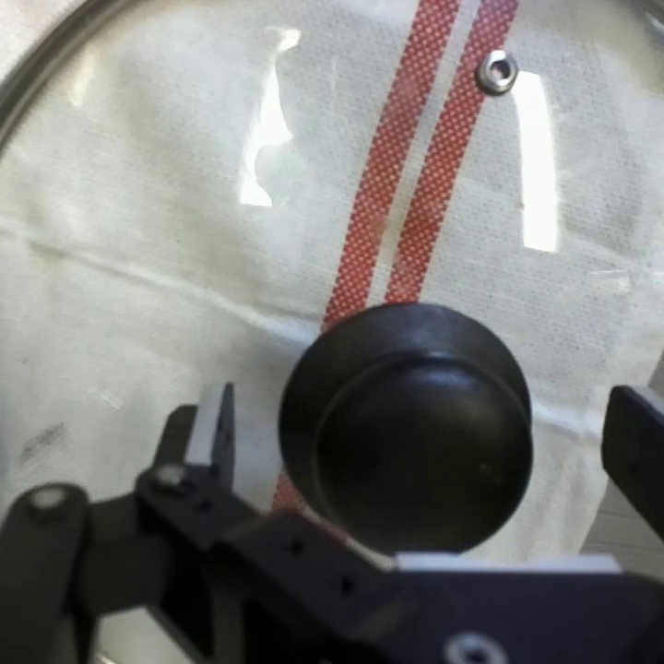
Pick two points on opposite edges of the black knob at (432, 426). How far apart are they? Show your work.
Physical size ~ 5.6 cm
Edges: (279, 431), (531, 424)
Apparent size = sqrt((531 - 279)**2 + (431 - 424)**2) = 252 px
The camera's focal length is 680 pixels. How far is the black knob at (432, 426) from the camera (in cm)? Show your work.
Depth = focal length * physical size / apparent size = 680 * 5.6 / 252 = 15.1 cm
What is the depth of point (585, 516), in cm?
21.0
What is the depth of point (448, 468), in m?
0.142
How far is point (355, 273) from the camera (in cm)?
19.0
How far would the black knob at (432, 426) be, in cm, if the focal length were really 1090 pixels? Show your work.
Depth = focal length * physical size / apparent size = 1090 * 5.6 / 252 = 24.2 cm
